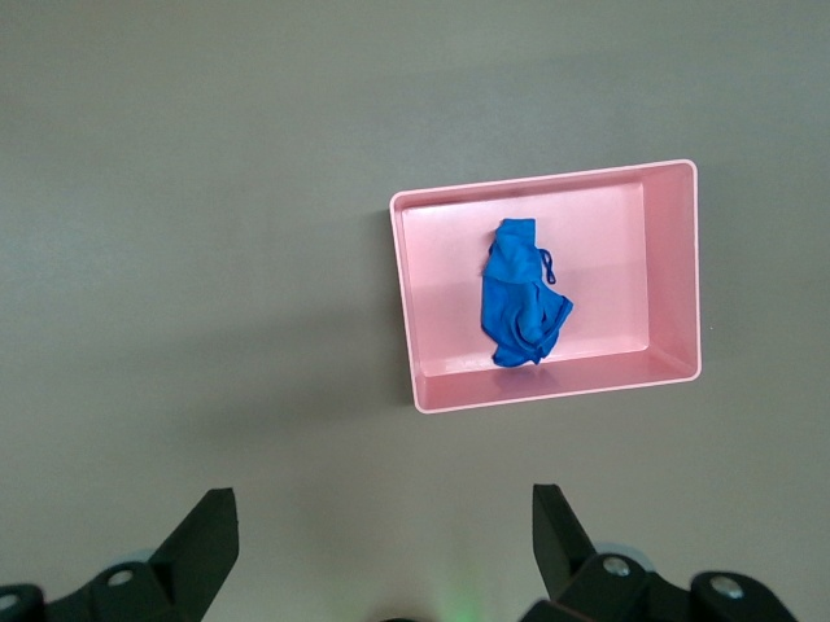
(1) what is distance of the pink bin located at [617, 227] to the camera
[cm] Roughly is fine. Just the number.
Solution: 62
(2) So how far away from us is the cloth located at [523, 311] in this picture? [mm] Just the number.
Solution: 588
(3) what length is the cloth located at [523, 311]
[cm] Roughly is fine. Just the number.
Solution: 17
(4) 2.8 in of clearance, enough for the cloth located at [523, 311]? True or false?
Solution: false
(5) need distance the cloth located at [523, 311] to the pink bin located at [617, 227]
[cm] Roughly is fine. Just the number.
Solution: 17
